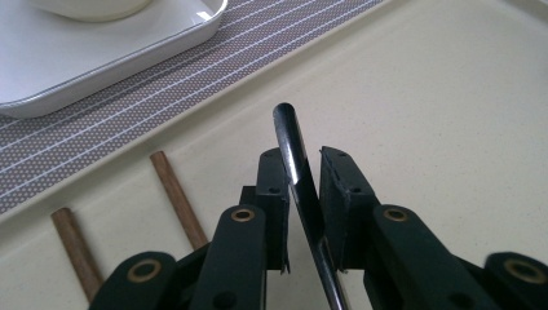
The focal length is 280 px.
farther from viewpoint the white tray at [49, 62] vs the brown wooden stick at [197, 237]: the white tray
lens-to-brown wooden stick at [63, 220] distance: 4.4in
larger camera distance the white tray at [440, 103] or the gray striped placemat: the white tray
